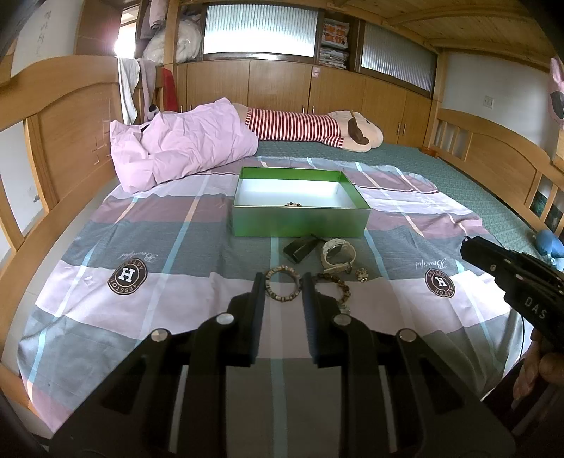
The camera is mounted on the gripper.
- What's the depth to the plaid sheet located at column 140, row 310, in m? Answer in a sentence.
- The plaid sheet located at column 140, row 310 appears at a camera distance of 0.257 m.
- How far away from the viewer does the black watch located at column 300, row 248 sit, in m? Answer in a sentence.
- The estimated depth of the black watch located at column 300, row 248 from the camera is 0.368 m.
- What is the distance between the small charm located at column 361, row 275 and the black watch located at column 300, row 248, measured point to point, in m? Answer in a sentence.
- Measured in 3D, the distance from the small charm located at column 361, row 275 to the black watch located at column 300, row 248 is 0.119 m.
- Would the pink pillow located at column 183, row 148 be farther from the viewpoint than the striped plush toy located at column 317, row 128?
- no
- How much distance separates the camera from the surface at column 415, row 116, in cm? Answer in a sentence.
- The estimated depth of the surface at column 415, row 116 from the camera is 131.5 cm.
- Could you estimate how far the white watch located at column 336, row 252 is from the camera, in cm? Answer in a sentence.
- The camera is separated from the white watch located at column 336, row 252 by 39.7 cm.
